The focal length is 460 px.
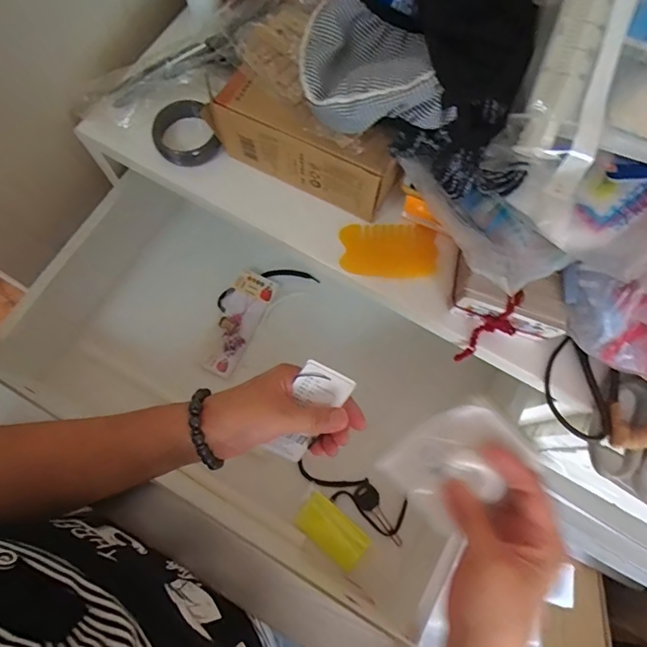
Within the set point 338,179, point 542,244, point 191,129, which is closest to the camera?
point 542,244

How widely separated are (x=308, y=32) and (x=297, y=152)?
9.0 cm

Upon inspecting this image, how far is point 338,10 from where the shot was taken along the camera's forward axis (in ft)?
1.089

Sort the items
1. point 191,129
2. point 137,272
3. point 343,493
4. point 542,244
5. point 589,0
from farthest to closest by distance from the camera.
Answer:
point 137,272 → point 343,493 → point 191,129 → point 542,244 → point 589,0

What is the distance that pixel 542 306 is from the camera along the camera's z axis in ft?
1.213

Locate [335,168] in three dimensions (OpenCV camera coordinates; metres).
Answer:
(0.011, -0.133, 0.394)

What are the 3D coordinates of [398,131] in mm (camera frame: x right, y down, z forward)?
(58, -147, 350)

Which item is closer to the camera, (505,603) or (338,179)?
(505,603)

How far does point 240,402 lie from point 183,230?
29.5cm

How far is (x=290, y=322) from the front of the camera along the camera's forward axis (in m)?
0.608

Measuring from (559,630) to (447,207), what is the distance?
3.228 feet

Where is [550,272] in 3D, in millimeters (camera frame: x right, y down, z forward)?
(174, -39, 350)

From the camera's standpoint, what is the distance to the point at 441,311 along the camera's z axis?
0.424 meters

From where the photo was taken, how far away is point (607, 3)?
27.2cm

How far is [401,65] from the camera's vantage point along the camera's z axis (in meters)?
0.307

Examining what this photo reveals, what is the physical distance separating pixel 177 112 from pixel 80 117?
0.348ft

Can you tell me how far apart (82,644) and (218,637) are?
14.5 cm

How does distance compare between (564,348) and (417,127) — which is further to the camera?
(564,348)

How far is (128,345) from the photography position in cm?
61.3

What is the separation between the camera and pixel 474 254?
0.360 meters

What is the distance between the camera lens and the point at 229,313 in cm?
59.1

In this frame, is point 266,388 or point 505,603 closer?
point 505,603

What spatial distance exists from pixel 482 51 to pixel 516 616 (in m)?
0.360
